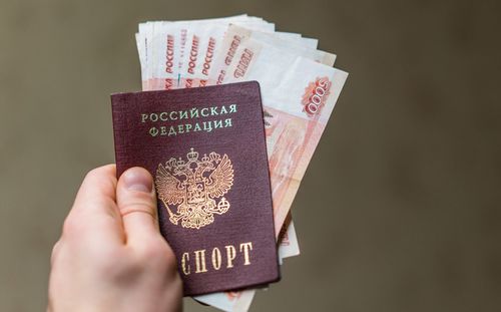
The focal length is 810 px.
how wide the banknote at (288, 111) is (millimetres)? I'd put it at 70 mm.
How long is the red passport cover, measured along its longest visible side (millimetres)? It's 125 mm long.
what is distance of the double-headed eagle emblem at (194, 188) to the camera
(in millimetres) About 483 mm.
